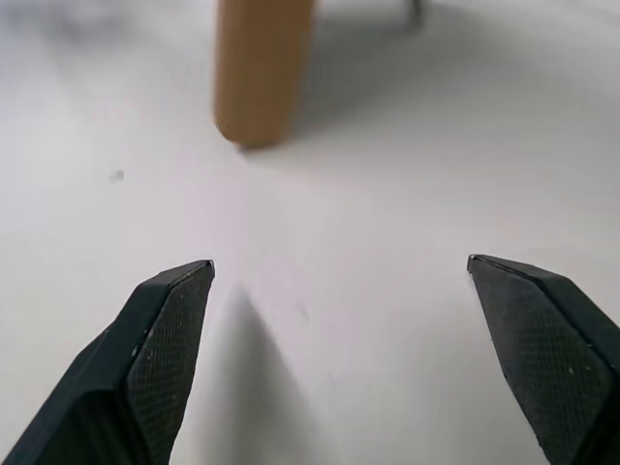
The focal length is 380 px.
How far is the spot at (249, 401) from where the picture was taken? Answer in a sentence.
The camera sees the spot at (249, 401) at a depth of 4.1 inches.

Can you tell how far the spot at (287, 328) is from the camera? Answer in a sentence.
The spot at (287, 328) appears at a camera distance of 4.6 inches.

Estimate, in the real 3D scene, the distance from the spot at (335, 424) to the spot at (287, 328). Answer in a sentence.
Taking depth into account, the spot at (335, 424) and the spot at (287, 328) are 1.2 inches apart.

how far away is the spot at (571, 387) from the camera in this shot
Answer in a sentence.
The distance from the camera to the spot at (571, 387) comes out to 2.5 inches.

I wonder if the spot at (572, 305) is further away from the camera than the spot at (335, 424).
no

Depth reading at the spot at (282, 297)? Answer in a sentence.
The z-distance from the camera to the spot at (282, 297) is 4.8 inches.

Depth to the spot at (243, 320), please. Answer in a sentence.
Relative to the camera, the spot at (243, 320) sits at a depth of 4.7 inches.

